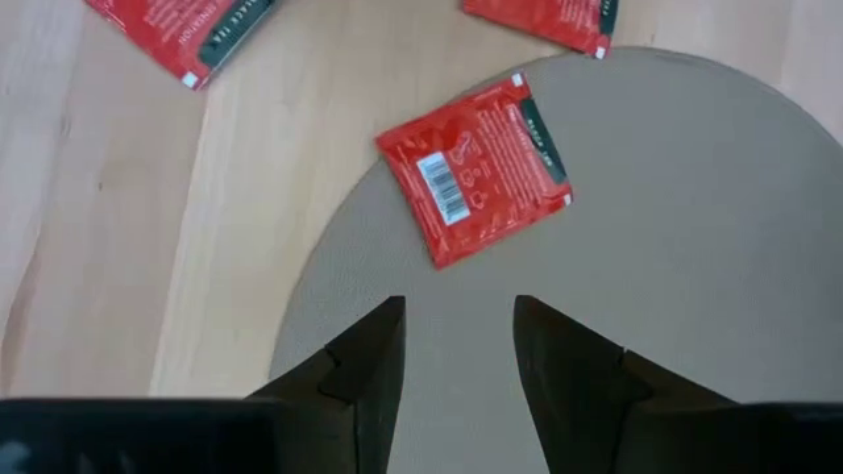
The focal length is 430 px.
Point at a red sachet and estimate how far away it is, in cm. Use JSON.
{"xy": [472, 156], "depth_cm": 18.9}
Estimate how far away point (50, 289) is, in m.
0.160
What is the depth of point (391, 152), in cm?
18.3
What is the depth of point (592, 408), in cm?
6.8
